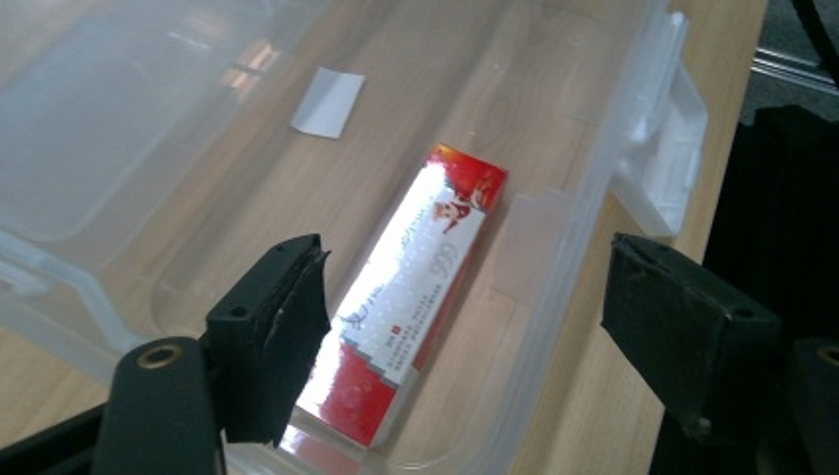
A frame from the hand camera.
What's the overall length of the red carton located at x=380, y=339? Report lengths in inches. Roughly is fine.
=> I'd guess 6 in.
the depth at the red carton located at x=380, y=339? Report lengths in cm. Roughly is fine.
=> 18 cm from the camera.
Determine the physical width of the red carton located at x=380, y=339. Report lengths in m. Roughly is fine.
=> 0.04 m wide.
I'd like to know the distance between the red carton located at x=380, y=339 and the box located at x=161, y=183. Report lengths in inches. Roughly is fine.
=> 7 in
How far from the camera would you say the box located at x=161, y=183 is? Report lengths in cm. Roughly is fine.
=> Looks like 25 cm.
